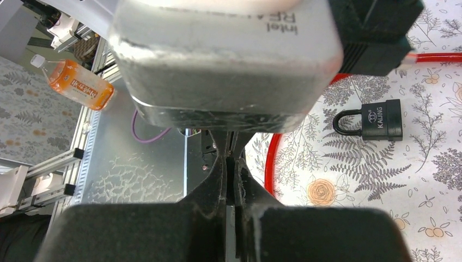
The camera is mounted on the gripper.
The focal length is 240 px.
> How much is the width of the orange bottle at x=76, y=84? Reply in plain English.
Edge to edge, the orange bottle at x=76, y=84 spans 0.097 m.
> Can you tell me which is farther away, the black padlock at x=381, y=120 or the orange bottle at x=76, y=84? Reply in plain English.
From the camera's viewpoint, the farther of the black padlock at x=381, y=120 and the orange bottle at x=76, y=84 is the orange bottle.
